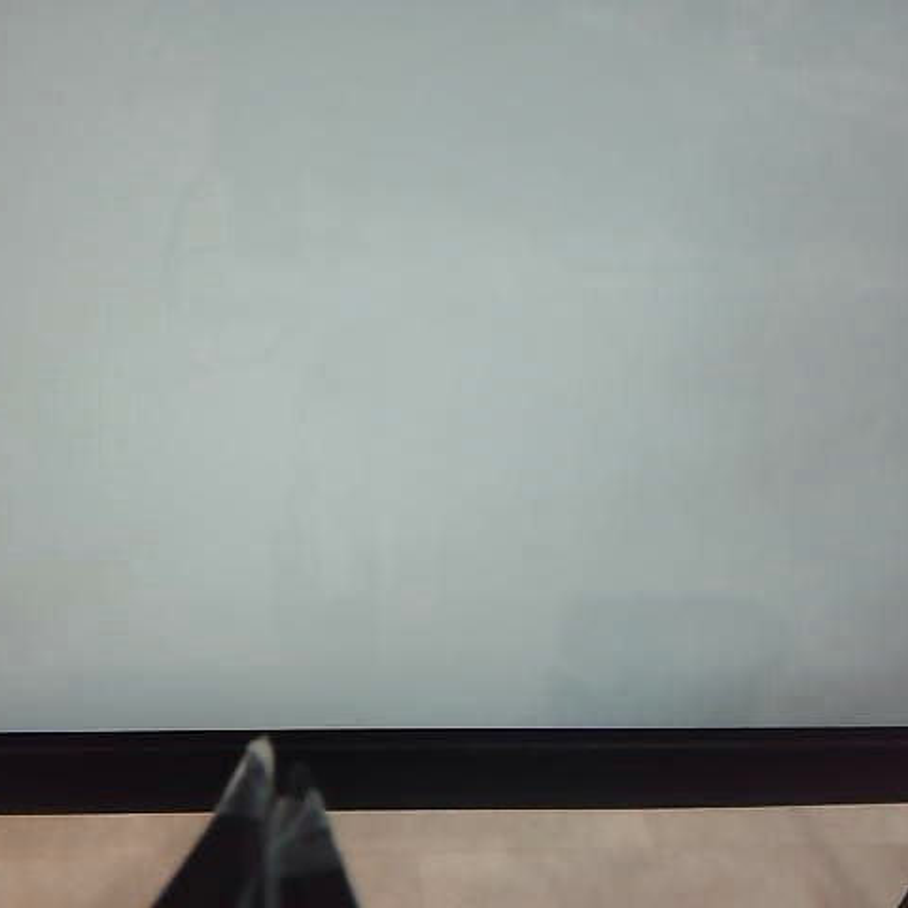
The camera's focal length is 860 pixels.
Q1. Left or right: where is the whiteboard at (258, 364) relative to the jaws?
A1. left

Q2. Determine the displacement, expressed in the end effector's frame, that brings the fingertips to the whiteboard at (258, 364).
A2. 1.9in to the left; 4.1in down; 14.7in forward

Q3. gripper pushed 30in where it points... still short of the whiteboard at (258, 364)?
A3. no

